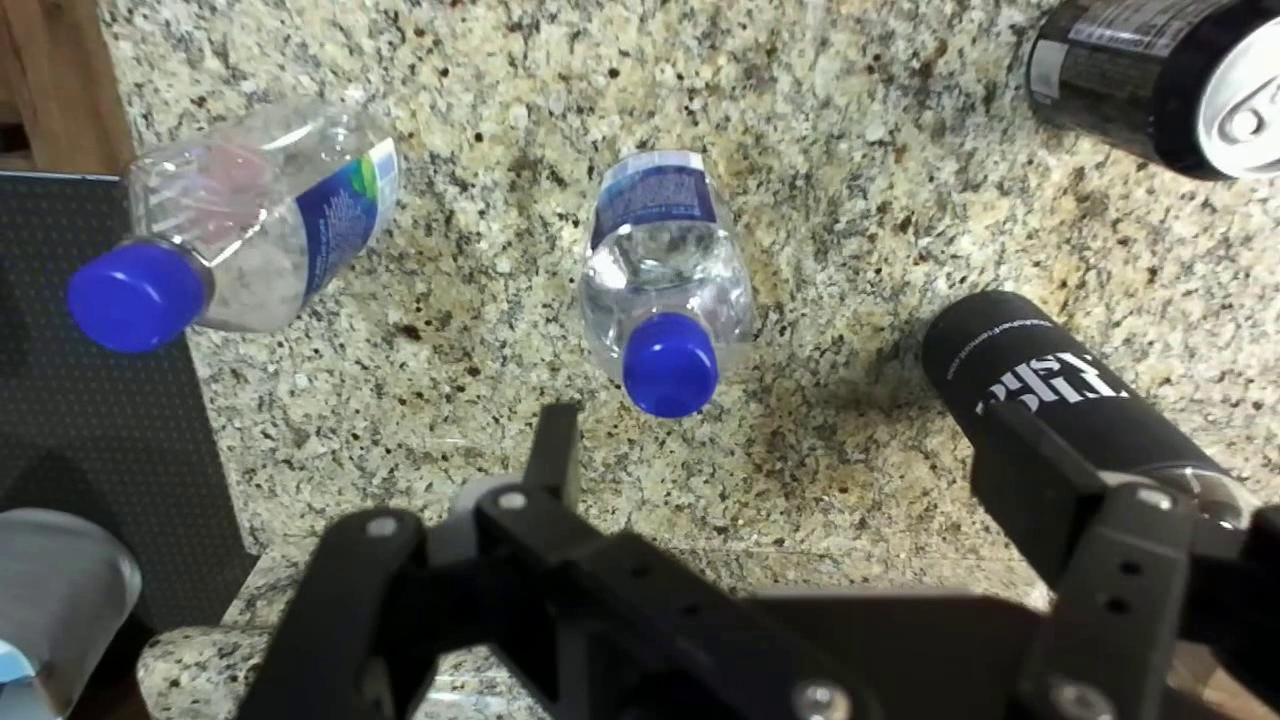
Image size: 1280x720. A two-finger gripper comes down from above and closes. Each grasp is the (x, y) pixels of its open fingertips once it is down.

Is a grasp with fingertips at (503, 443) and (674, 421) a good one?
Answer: No

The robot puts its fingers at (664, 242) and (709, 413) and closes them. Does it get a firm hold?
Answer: Yes

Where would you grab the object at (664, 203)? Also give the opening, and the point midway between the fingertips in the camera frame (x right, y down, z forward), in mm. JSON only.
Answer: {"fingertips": [[555, 329], [776, 313]], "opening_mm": 77, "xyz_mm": [7, -14, 254]}

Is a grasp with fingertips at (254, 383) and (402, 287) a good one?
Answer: No

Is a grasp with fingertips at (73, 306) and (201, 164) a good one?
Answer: Yes

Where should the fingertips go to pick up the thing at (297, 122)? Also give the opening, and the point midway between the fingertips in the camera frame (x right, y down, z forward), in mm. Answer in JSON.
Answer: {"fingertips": [[66, 233], [231, 355]], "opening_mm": 60, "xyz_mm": [-165, -22, 246]}

